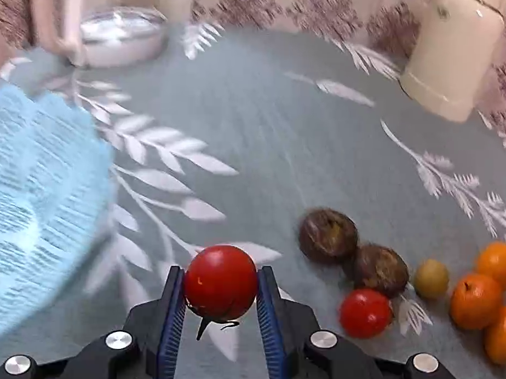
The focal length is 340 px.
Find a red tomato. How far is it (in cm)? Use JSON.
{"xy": [219, 280], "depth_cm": 11.6}
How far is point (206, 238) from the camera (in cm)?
21.5
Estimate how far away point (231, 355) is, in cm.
16.1
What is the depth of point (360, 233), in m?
0.23
